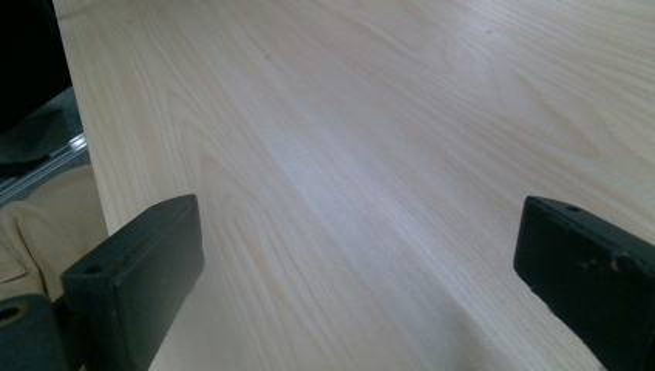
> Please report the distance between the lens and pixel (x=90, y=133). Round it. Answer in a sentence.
The camera is 0.25 metres from pixel (x=90, y=133).
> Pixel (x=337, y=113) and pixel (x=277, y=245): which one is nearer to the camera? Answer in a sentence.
Pixel (x=277, y=245) is the nearer one.
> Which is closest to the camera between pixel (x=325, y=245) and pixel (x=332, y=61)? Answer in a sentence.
Pretty sure it's pixel (x=325, y=245).
